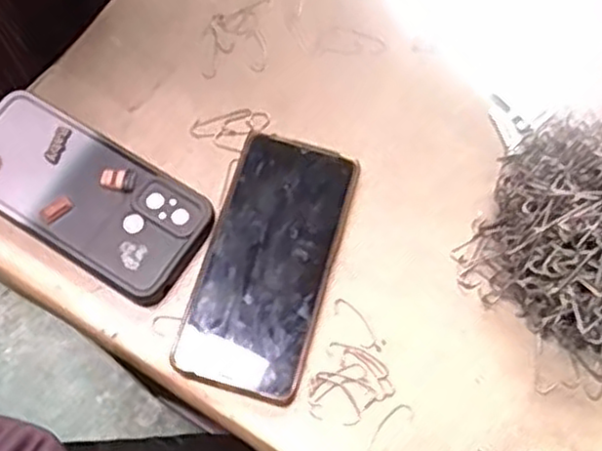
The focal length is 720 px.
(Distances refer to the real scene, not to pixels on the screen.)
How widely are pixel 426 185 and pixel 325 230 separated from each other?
79 millimetres

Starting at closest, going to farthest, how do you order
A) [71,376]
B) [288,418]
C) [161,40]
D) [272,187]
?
[288,418], [272,187], [161,40], [71,376]

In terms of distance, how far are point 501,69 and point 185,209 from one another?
9.80 inches

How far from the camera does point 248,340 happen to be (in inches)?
17.15

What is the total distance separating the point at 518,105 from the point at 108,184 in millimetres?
289

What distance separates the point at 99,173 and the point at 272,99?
0.436 feet

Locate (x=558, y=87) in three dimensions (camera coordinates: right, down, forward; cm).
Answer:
(18.5, -9.9, 52.1)

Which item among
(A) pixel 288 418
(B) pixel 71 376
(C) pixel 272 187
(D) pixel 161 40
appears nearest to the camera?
(A) pixel 288 418

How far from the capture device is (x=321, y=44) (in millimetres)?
529

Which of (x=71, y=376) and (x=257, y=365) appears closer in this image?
(x=257, y=365)

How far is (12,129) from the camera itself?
18.81 inches

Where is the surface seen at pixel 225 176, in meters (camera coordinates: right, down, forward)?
(-0.051, -0.033, 0.480)

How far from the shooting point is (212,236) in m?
0.457

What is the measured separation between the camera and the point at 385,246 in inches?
18.55

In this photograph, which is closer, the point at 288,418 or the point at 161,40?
the point at 288,418

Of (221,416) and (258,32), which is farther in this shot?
(258,32)

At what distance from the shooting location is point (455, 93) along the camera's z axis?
1.681 feet

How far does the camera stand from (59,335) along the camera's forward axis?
1228mm

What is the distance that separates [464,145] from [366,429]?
0.664 feet

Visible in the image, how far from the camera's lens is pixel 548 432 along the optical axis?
42.8 centimetres

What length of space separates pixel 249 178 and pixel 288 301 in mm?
87

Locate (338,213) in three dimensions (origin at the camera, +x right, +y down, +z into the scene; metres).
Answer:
(0.024, -0.008, 0.468)

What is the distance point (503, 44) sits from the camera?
1.745 ft
